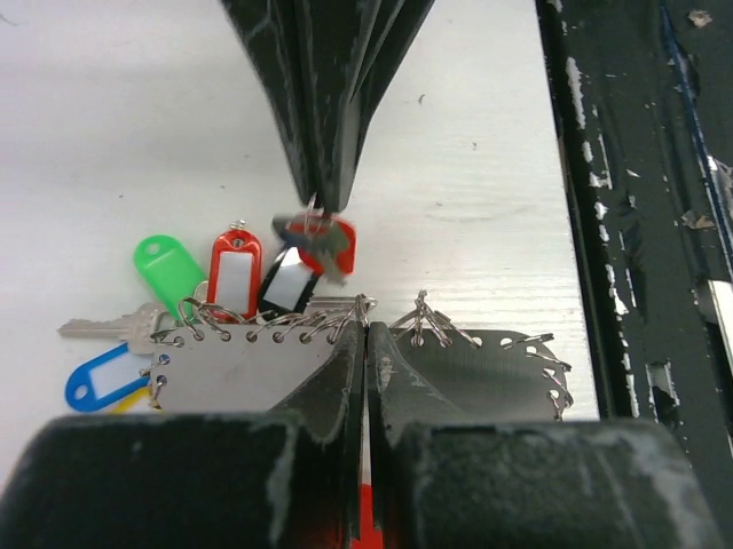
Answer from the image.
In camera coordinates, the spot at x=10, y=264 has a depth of 207 mm.
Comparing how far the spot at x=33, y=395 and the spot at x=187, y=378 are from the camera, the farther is the spot at x=33, y=395.
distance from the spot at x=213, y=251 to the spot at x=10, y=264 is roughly 99 mm
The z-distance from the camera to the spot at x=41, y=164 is 224 mm.
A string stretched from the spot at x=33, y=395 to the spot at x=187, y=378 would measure 87 mm.
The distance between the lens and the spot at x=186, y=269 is 203 mm.
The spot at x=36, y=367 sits 193 mm from the camera.
